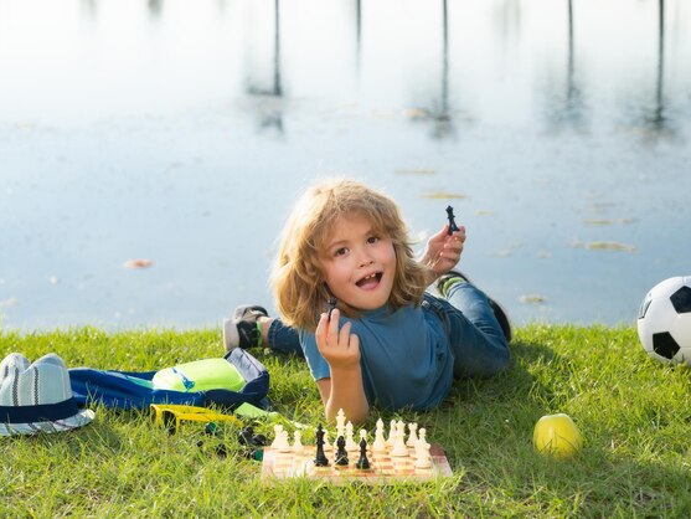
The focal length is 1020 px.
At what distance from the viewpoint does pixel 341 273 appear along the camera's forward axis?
383 cm

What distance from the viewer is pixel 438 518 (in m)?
3.11

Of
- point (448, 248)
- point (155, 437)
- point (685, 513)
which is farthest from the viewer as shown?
point (448, 248)

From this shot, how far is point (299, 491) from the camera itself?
3.23 m

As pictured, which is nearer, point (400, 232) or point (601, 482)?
point (601, 482)

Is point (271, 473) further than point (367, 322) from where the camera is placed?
No

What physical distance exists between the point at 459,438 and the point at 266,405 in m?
0.85

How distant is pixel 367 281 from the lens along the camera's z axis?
391 centimetres

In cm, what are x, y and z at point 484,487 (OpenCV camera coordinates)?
(45, 74, 331)

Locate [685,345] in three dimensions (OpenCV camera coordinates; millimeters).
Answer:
(1482, 376, 4437)

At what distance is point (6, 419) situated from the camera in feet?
12.6

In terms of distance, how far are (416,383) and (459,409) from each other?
209mm

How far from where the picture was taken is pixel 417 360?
4.04m

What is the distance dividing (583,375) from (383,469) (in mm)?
1429

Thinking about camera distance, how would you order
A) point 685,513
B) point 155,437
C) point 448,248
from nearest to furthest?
point 685,513 < point 155,437 < point 448,248

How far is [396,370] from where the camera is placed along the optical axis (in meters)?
3.98

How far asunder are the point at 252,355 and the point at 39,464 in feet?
4.56

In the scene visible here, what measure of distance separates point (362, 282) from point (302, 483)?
928 millimetres

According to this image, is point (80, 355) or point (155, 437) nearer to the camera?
point (155, 437)

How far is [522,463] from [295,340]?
5.36 ft

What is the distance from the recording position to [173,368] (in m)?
4.41

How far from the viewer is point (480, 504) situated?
3160mm

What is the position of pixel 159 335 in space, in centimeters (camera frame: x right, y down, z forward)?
(-97, 40, 529)
